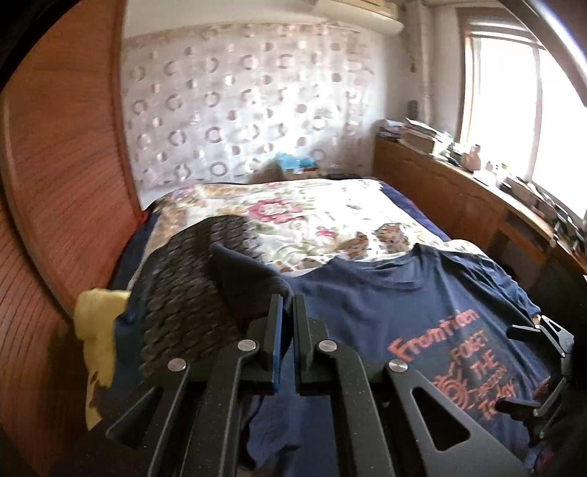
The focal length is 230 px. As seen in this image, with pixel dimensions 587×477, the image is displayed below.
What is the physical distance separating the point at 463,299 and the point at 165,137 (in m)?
1.964

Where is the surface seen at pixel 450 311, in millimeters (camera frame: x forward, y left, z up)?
(271, -246, -97)

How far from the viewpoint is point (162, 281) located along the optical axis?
0.233 metres

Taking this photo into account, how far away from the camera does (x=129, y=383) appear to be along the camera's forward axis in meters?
0.139

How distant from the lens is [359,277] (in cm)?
32.5

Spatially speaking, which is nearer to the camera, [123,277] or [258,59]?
[123,277]

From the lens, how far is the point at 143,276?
24.3 centimetres

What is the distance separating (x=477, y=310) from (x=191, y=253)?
1.467ft

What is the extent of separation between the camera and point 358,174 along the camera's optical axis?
79.43 inches

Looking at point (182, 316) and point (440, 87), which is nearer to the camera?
point (182, 316)

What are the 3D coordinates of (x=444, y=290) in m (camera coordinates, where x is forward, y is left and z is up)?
(0.306, -0.259, -0.070)

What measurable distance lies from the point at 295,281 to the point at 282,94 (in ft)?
5.580

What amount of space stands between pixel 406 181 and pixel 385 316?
170.4 centimetres

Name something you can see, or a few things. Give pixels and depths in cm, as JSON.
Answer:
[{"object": "dark patterned garment", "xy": [183, 293], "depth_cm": 22.1}]

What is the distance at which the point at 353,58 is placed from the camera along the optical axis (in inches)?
53.42

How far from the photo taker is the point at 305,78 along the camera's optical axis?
1.426m

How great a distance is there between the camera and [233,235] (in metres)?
0.290

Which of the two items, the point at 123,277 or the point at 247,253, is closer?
the point at 247,253
